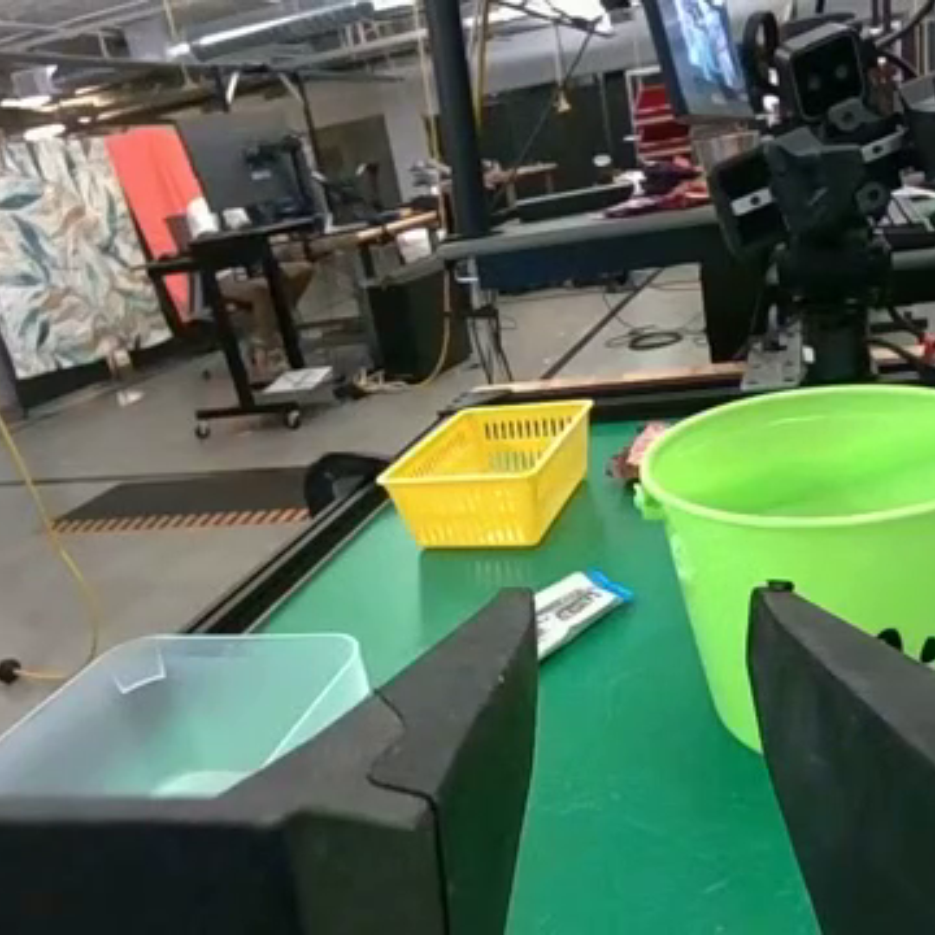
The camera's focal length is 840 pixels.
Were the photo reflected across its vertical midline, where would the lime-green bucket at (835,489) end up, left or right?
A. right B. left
B
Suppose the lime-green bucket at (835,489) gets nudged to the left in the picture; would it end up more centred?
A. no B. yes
B
